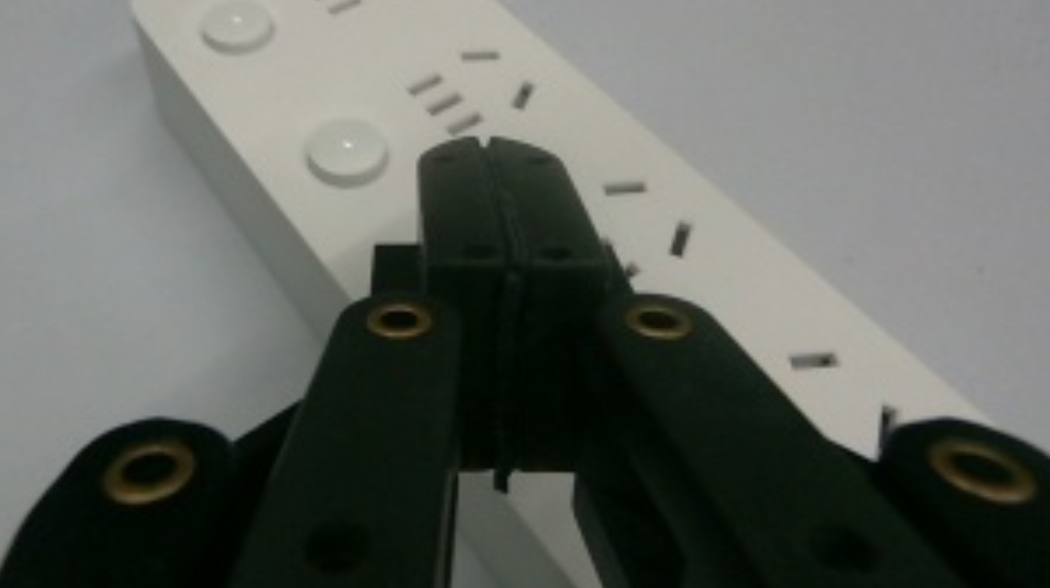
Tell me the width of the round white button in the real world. ~1.4 cm.
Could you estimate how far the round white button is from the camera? ~13.7 cm.
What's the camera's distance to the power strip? ~15.6 cm.
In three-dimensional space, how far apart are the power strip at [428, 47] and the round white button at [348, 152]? ~3.4 cm.
